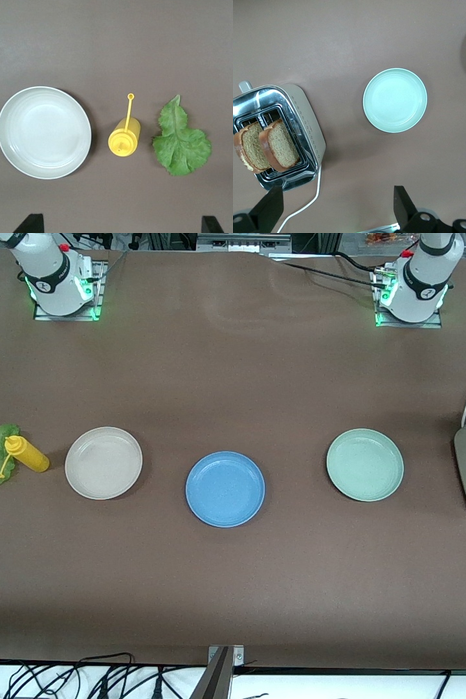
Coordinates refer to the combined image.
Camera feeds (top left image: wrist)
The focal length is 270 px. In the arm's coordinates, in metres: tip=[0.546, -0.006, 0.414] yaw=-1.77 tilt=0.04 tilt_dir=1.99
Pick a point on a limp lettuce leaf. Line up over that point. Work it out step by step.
Limp lettuce leaf: pixel (181, 141)
Spot straight below the gripper: (142, 124)
Error right in the image: about 0.082 m
Error up in the image: about -0.034 m
Image right, in the arm's axes = (cos(yaw), sin(yaw)) = (cos(-1.77), sin(-1.77)) = (-0.198, -0.980)
Image up, in the arm's axes = (-sin(yaw), cos(yaw)) = (0.980, -0.198)
Move = error right * image right + error up * image up = 0.082 * (-0.198, -0.980) + (-0.034) * (0.980, -0.198) = (-0.050, -0.074) m
Target = tip + move = (0.546, -0.006) + (-0.050, -0.074) = (0.496, -0.080) m
Distance to move = sqrt((-0.050)^2 + (-0.074)^2) = 0.089 m
Lined up already (within 0.02 m)? 0.089 >= 0.02, so no
